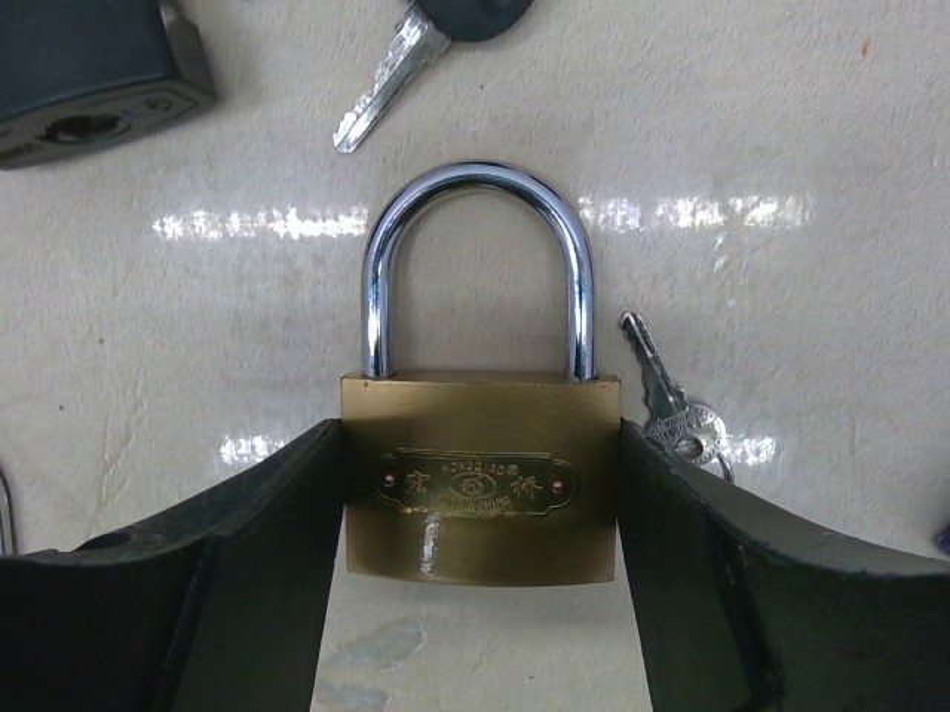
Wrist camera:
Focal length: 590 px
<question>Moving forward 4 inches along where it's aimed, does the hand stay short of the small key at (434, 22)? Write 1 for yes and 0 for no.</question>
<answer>0</answer>
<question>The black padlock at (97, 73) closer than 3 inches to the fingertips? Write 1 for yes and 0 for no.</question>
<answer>0</answer>
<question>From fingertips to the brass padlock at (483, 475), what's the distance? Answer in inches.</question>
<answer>0.7 inches</answer>
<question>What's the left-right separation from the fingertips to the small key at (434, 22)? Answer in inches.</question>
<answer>0.4 inches to the left</answer>
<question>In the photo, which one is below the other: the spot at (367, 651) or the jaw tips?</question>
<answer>the spot at (367, 651)</answer>
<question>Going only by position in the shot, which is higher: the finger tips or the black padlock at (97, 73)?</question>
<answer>the black padlock at (97, 73)</answer>
